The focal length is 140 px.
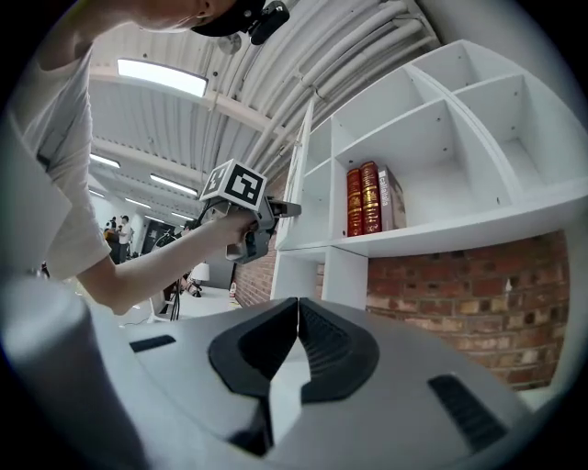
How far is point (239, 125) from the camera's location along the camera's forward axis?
1.557 metres

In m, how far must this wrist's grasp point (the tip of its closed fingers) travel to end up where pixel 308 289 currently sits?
0.563

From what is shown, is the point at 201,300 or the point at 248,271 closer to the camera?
the point at 201,300

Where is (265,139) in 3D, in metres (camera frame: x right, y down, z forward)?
(-0.349, -1.044, 1.387)

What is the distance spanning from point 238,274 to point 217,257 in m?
0.493

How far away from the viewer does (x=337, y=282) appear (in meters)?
0.356

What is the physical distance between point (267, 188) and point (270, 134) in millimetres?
872

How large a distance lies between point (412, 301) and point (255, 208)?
55.9cm

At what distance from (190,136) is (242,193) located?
2673 millimetres

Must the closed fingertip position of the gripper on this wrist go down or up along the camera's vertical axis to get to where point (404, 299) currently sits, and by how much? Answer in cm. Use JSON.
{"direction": "down", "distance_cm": 18.7}

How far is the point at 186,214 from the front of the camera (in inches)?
147.29

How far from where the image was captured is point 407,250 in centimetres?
32.2

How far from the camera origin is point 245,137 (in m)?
1.754

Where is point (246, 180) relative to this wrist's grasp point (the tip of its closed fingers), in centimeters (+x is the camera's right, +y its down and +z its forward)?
(-6.9, -13.2, 9.1)

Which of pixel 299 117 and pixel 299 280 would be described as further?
pixel 299 117

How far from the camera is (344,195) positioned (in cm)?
43.5

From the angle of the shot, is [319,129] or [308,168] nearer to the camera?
[319,129]

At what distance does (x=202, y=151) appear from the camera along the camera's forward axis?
2.020 meters

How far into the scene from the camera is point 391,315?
405 mm

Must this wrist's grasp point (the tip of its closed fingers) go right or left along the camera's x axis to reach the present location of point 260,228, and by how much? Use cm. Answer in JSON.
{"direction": "left", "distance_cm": 5.3}

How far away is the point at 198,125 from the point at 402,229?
2.599 metres

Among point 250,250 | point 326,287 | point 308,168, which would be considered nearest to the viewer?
point 250,250

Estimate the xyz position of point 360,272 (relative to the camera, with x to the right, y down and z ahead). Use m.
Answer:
(0.215, 0.135, 0.434)

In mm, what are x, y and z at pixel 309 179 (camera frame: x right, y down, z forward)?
(55, -235, 597)

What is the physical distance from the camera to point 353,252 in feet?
1.378

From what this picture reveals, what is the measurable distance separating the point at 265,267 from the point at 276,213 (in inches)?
48.02

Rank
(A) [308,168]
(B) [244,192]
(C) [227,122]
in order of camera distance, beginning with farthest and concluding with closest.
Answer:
(C) [227,122]
(A) [308,168]
(B) [244,192]
